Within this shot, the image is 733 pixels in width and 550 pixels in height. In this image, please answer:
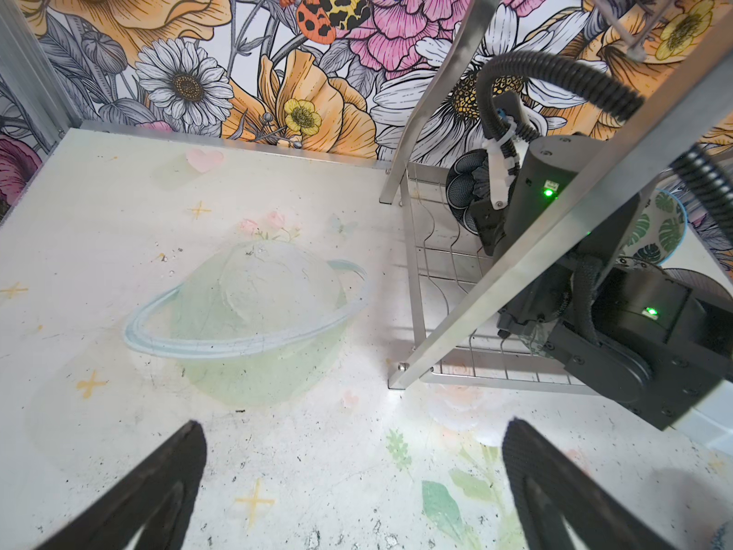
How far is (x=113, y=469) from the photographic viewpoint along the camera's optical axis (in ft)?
0.864

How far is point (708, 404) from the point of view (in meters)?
0.173

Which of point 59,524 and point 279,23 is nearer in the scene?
point 59,524

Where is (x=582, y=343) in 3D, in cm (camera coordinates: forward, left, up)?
(20.1, -13.6, -4.0)

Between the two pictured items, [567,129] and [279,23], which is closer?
[279,23]

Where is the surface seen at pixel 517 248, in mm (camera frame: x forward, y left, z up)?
(161, -78, 13)

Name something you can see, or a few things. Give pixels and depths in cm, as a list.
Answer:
- faint printed green planet (242, 324): 34.8 cm

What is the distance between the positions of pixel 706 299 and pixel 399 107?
426 millimetres

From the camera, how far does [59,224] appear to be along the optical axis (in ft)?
1.167

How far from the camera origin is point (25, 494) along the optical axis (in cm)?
24.4

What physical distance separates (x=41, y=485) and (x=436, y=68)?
0.605 metres

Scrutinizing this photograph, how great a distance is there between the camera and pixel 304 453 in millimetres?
301

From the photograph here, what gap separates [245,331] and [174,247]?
0.140 metres

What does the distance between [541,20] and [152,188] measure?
55.9cm

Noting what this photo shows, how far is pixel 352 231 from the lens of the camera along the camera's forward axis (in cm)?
44.7

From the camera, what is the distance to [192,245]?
381 millimetres

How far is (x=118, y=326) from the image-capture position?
318 mm
